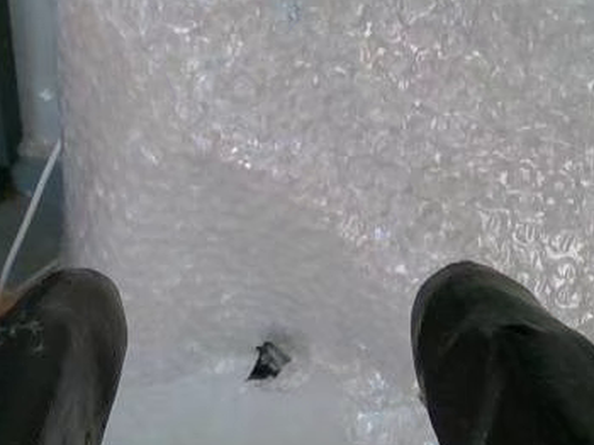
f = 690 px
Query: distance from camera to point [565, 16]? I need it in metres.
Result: 0.202 m
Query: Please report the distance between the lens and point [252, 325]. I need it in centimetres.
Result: 31.0 cm
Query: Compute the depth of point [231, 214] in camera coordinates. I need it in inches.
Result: 10.6 in
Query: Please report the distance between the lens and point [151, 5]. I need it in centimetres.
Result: 22.5 cm
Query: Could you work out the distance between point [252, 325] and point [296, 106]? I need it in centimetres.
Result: 11.6 cm
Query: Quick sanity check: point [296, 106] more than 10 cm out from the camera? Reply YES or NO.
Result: YES
